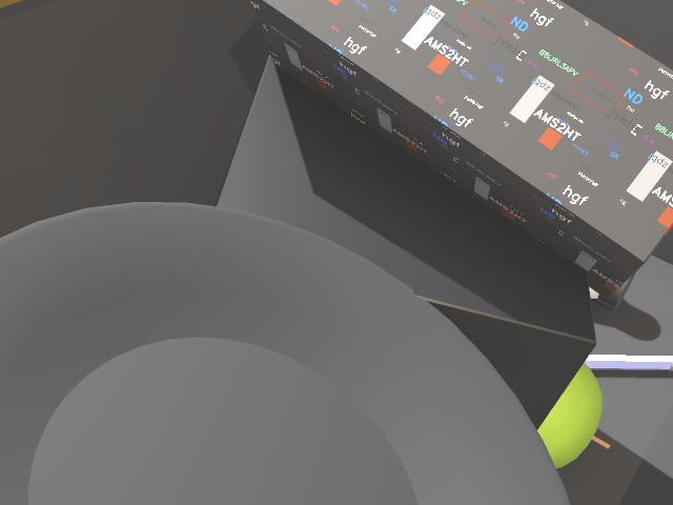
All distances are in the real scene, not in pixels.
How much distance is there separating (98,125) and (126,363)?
21.1cm

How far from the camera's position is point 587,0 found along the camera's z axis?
59.4cm

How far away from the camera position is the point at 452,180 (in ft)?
1.31

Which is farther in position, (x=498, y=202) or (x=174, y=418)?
(x=498, y=202)

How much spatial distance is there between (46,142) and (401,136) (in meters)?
0.18

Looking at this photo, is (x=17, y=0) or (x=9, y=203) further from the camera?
(x=17, y=0)

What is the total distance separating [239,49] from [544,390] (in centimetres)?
29.1

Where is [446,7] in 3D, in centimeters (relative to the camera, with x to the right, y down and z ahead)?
(4.5, -10.1, 35.6)

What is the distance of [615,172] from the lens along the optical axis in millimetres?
332

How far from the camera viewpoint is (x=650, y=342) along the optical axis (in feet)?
1.93

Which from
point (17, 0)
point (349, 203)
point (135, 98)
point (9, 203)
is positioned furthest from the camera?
point (17, 0)

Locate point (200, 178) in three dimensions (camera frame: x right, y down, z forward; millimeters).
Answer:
(-90, -49, 568)

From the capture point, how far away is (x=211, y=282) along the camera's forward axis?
1.050ft

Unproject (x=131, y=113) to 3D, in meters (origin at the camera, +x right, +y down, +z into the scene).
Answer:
(-0.114, -0.078, 0.480)

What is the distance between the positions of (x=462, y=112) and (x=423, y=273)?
0.219ft

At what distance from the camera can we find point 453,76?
1.143ft

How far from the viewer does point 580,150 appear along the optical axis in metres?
0.34

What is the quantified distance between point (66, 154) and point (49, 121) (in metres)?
0.03

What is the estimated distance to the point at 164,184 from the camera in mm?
537

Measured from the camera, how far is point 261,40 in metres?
0.55

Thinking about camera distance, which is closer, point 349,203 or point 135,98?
point 349,203

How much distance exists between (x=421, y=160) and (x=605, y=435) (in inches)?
9.04

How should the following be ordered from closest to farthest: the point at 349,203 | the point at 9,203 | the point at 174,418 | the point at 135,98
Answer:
the point at 174,418
the point at 349,203
the point at 9,203
the point at 135,98
